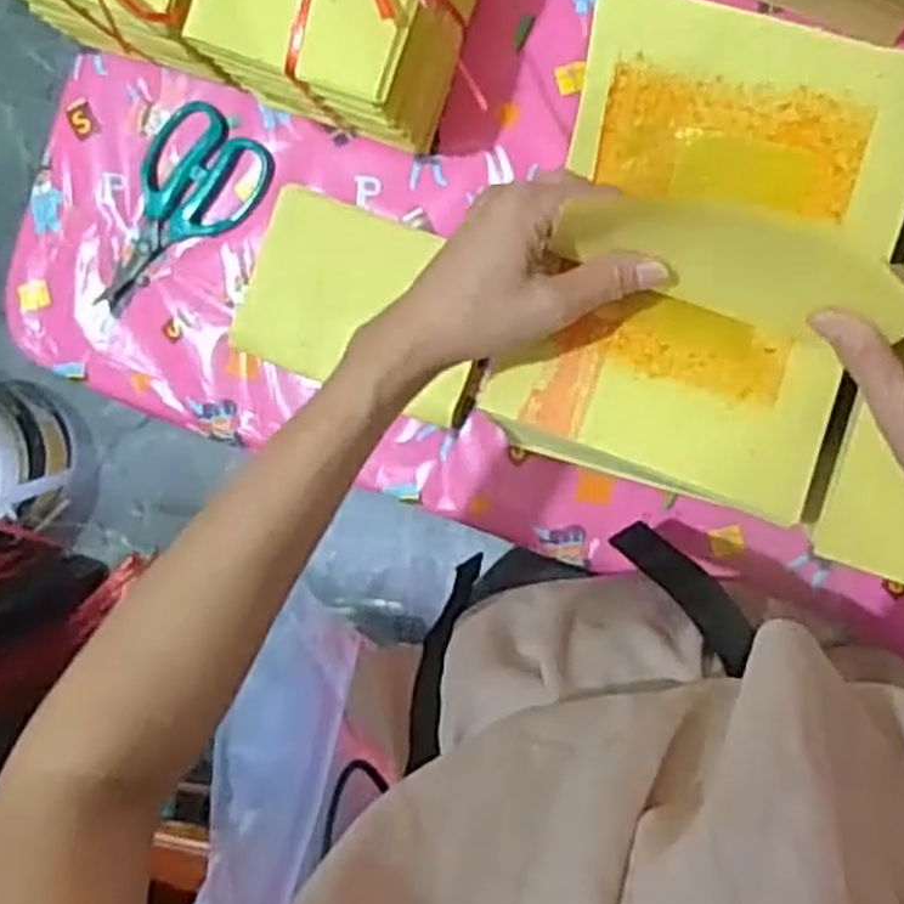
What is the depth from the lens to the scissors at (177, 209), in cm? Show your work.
Edge pixels: (250, 136), (112, 314)
Real size across the view ~ 15.4 cm
Size in pixels = sqrt((250 - 112)**2 + (314 - 136)**2) = 225 px
Focal length ~ 960 px
Depth = focal length * real size / size in pixels = 960 * 15.4 / 225 = 65.7 cm
